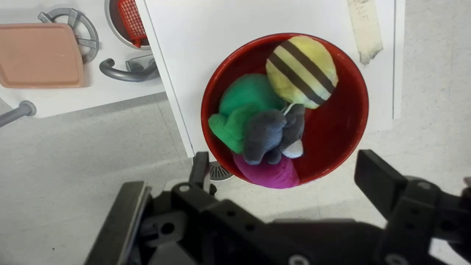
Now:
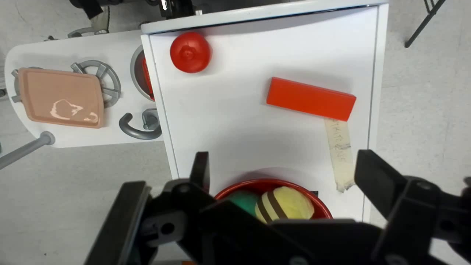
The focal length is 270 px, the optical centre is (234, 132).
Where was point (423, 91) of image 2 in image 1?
[424, 20]
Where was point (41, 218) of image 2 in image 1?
[42, 212]
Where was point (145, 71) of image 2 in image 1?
[122, 15]
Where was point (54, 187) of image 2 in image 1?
[50, 177]
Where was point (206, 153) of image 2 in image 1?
moved
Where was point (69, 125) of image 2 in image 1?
[48, 88]
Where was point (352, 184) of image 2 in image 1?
[378, 52]
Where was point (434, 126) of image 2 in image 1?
[438, 58]
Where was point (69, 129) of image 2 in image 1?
[49, 94]
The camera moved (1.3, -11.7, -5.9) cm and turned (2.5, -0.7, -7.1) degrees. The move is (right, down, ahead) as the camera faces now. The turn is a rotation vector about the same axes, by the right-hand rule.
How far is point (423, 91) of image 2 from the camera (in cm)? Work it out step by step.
Same point in image 1: (424, 20)
Lens distortion: small
With the camera's turn undone = (424, 20) rotated by (-2.5, 0.7, 7.1) degrees = (438, 57)
Parallax in y = 57 - 91 = -34 px
Pixels from centre = 57 - 132 = -75 px
Depth = (focal length × move down - pixels from centre × move ahead) / parallax = (270 × (-11.7) - (-75) × (-5.9)) / (-34) = (-3159 - 442.5) / (-34) = -3601.5 / (-34) = 105.9 cm
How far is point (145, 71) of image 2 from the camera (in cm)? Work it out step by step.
Same point in image 1: (122, 15)
Lens distortion: small
With the camera's turn undone = (122, 15) rotated by (-2.5, 0.7, 7.1) degrees = (142, 17)
Parallax in y = 17 - 71 = -54 px
Pixels from centre = 17 - 132 = -115 px
Depth = (focal length × move down - pixels from centre × move ahead) / parallax = (270 × (-11.7) - (-115) × (-5.9)) / (-54) = (-3159 - 678.5) / (-54) = -3837.5 / (-54) = 71.1 cm
